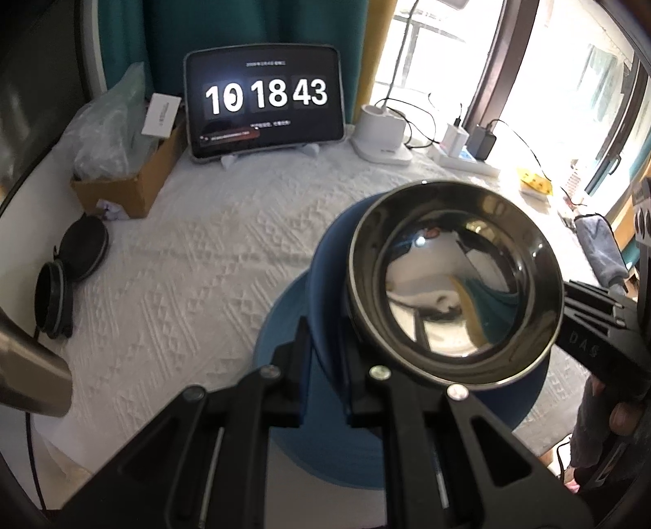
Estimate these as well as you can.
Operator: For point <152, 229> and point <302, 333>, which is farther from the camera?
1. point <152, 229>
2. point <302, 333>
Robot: 1
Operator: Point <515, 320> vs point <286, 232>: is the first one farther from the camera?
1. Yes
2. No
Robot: 2
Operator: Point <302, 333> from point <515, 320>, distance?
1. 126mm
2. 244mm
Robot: 1
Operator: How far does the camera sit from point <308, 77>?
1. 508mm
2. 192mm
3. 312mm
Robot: 3
